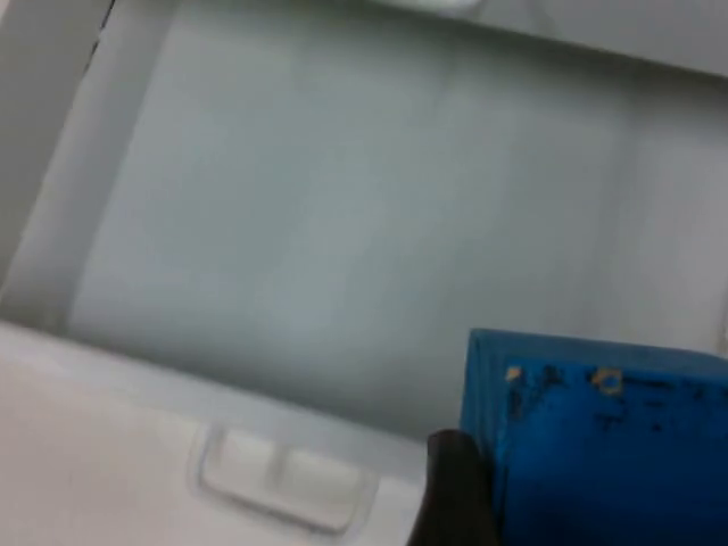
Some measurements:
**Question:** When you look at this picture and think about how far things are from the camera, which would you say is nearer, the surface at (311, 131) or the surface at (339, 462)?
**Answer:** the surface at (339, 462)

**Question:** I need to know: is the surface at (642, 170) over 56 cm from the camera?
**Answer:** no

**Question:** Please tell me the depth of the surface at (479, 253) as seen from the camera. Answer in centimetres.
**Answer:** 32.1 cm

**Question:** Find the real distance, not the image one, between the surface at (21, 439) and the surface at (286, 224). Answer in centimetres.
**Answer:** 15.0 cm

